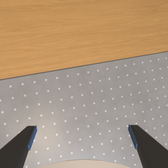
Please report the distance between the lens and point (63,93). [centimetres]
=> roughly 26 cm
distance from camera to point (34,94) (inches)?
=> roughly 10 in
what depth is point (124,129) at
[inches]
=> roughly 11 in
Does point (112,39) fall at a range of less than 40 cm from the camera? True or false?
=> false
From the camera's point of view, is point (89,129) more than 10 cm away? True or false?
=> true
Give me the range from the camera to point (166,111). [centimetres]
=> roughly 31 cm
